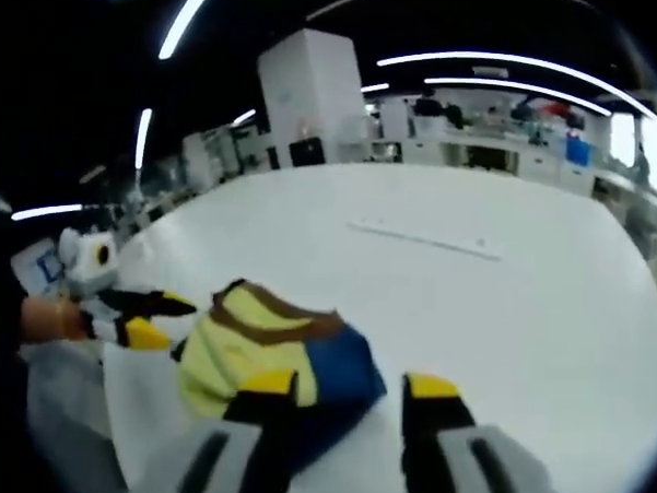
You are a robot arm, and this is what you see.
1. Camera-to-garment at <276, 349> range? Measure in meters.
0.18 m
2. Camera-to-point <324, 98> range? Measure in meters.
2.44 m
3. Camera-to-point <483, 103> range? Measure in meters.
4.09 m
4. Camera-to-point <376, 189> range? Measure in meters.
0.65 m
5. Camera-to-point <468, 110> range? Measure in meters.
4.53 m
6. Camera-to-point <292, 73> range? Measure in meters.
2.35 m
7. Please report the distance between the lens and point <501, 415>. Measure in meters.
0.11 m
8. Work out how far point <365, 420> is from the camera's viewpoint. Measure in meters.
0.15 m
